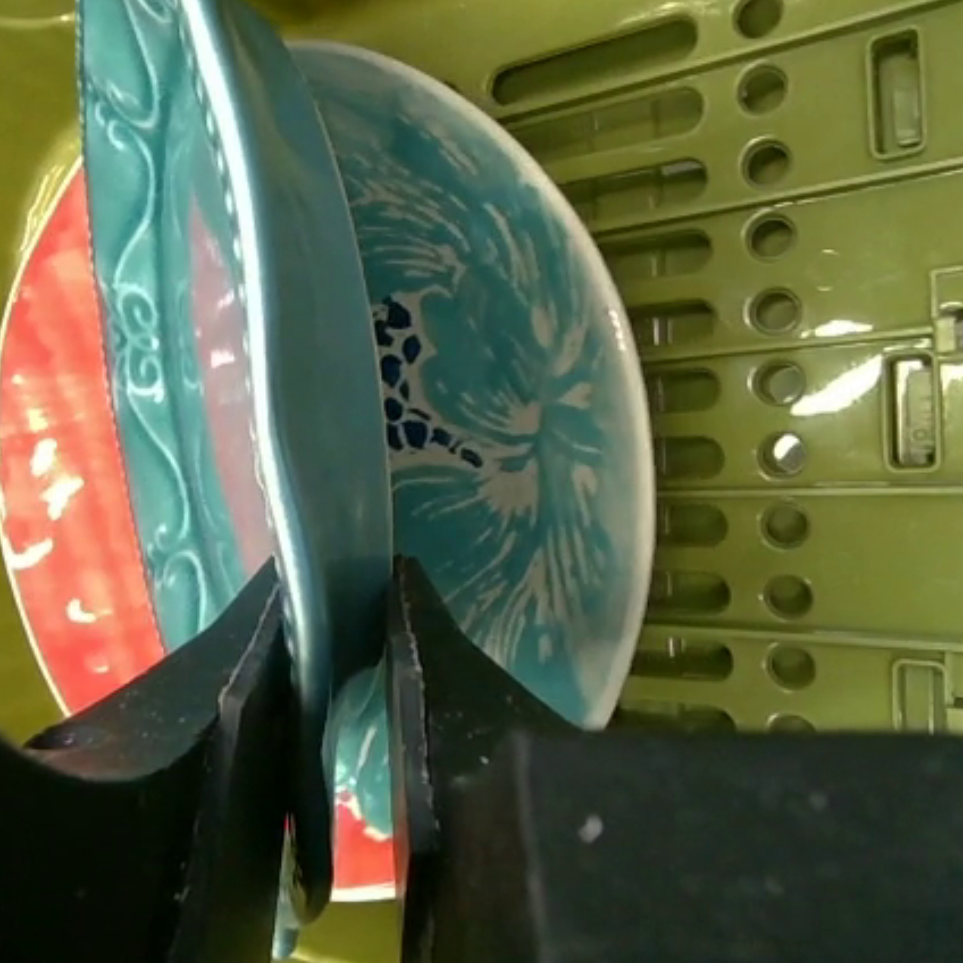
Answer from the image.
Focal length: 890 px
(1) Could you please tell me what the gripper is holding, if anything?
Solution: A teal plate or shallow dish
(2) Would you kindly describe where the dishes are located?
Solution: Inside a green crate or basket
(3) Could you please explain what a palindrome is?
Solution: A palindrome is a word or phrase that reads the same forwards and backwards, such as "level".
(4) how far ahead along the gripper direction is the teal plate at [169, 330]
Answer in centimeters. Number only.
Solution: 4.8
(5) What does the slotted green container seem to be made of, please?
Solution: It seems to be made of glossy, molded plastic.
